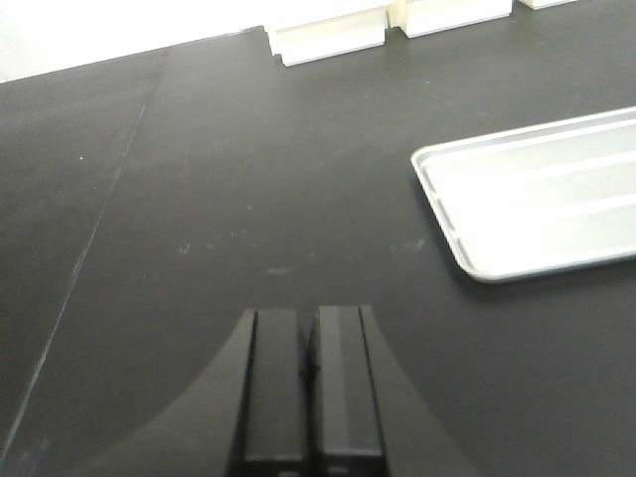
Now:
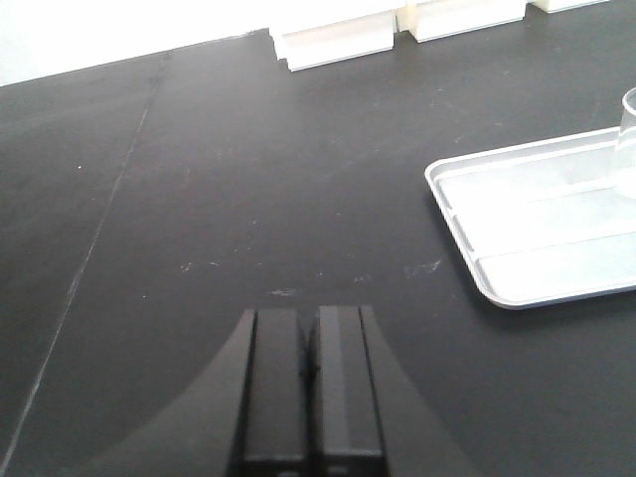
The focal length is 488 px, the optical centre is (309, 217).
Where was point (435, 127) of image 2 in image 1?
[423, 118]
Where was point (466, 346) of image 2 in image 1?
[446, 315]
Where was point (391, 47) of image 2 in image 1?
[382, 42]
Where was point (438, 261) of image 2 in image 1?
[422, 240]
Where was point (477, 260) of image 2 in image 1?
[458, 239]
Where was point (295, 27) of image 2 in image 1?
[289, 23]
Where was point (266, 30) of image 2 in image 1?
[261, 27]
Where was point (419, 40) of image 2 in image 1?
[410, 35]
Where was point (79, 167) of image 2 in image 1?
[81, 158]
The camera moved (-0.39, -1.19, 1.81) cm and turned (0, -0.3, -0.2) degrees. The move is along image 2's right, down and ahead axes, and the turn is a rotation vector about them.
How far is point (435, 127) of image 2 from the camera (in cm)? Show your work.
Same point in image 1: (423, 118)
Lens distortion: small
Without the rotation = (423, 118) rotated by (0, 0.3, 0.2) degrees = (426, 118)
Parallax in x = 426 - 435 = -9 px, too small to triangulate
Depth by eye ≈ 43.1 cm
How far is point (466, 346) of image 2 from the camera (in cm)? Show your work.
Same point in image 1: (446, 315)
Lens distortion: small
Without the rotation = (446, 315) rotated by (0, 0.3, 0.2) degrees = (448, 316)
Parallax in y = 316 - 346 = -30 px
Pixels from centre = 316 - 217 = 99 px
Depth = (focal length × move down - pixels from centre × move ahead) / parallax = (488 × (-1.19) - 99 × 1.81) / (-30) = (-580.72 - 179.19) / (-30) = -759.91 / (-30) = 25.3 cm
